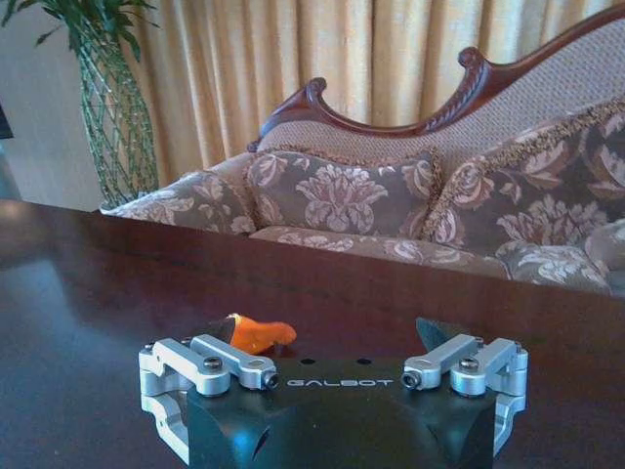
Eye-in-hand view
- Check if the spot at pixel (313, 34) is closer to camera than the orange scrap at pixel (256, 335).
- No.
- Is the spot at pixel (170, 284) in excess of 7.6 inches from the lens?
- Yes.
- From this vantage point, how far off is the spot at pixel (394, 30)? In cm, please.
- 180.2 centimetres from the camera.
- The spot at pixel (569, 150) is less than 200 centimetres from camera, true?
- Yes.
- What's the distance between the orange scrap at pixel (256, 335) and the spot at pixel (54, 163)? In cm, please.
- I get 270.2 centimetres.
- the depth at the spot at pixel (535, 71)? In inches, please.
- It's about 47.1 inches away.
